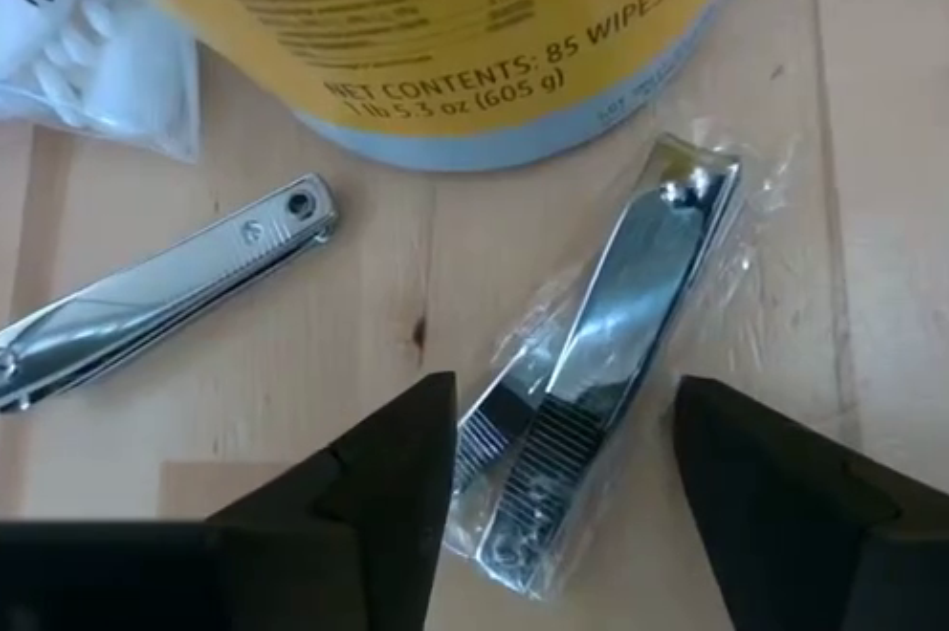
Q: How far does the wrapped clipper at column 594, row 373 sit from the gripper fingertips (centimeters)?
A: 1.2 centimeters from the fingertips.
